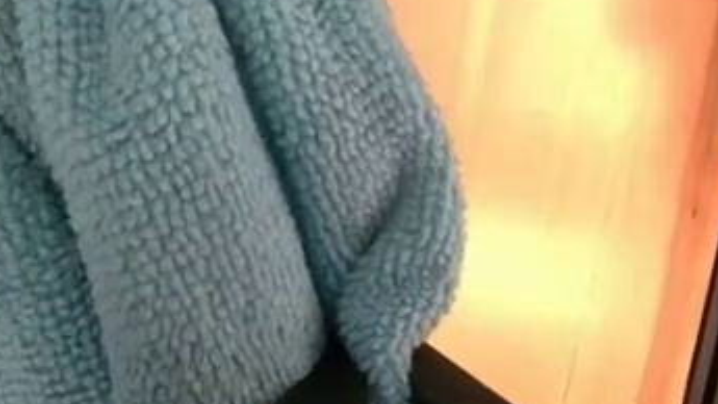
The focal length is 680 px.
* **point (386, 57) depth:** 0.098 m.
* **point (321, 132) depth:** 0.094 m.
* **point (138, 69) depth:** 0.083 m.
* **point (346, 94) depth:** 0.095 m.
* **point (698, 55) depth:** 0.185 m.
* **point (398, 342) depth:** 0.095 m.
